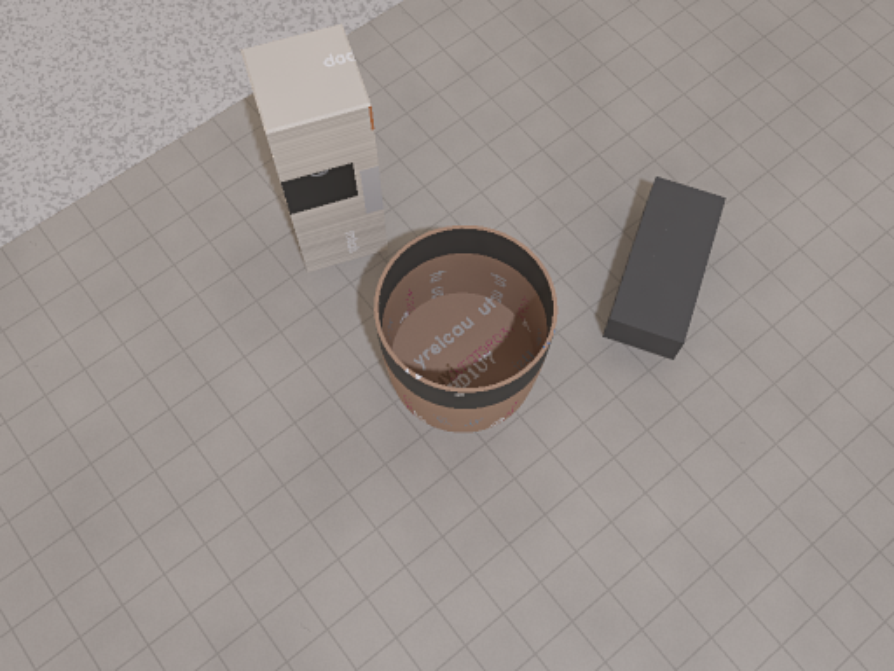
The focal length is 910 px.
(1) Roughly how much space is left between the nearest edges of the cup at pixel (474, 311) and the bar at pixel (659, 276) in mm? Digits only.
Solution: 27
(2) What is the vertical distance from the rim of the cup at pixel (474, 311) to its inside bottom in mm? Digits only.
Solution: 49
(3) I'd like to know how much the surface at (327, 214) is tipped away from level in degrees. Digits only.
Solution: 90
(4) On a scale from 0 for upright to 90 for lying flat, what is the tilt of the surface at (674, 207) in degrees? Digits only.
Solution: 90
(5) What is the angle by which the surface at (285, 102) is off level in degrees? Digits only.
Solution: 0
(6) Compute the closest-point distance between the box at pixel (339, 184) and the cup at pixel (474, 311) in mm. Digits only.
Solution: 27
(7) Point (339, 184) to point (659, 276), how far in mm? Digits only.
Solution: 129
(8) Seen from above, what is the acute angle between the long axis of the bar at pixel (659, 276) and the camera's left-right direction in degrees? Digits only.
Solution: 70
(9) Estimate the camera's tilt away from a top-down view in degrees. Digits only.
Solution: 23
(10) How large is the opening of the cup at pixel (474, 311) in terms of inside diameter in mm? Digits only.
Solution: 60
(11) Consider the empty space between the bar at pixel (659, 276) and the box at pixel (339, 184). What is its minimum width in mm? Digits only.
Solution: 95
